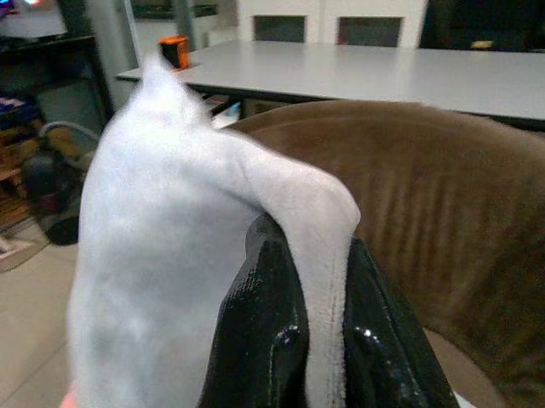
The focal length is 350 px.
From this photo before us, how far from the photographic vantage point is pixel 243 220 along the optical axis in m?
0.101

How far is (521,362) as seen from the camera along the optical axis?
49.2cm

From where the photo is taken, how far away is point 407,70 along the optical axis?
0.883 metres

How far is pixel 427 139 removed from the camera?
0.563 m

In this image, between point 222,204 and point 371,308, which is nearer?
point 371,308

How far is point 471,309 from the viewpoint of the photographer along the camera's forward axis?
1.818ft

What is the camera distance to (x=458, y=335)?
58.5 cm

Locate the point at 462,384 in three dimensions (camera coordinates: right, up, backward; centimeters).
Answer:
(29.2, -28.2, -52.7)

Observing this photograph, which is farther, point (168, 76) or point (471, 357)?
point (471, 357)

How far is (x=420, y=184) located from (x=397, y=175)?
0.039 metres

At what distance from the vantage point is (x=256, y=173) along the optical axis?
8.9 centimetres

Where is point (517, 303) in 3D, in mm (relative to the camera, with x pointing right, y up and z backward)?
(353, -146, -493)

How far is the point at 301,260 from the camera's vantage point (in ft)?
0.218

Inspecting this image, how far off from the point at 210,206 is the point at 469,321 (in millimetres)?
604

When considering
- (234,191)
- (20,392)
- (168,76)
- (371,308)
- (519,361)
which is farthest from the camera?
(20,392)

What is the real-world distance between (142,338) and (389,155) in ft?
1.749

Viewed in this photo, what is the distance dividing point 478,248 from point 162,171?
55.0 cm

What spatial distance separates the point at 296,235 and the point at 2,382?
47.05 inches

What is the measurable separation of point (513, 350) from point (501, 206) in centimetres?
21.2

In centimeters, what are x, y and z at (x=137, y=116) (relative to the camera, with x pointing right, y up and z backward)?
(-5.6, 3.5, -14.2)

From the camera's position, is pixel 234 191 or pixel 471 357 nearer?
pixel 234 191

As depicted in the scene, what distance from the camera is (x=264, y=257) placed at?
0.216ft

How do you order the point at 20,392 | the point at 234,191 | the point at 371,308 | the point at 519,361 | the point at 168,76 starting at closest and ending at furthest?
the point at 371,308
the point at 234,191
the point at 168,76
the point at 519,361
the point at 20,392
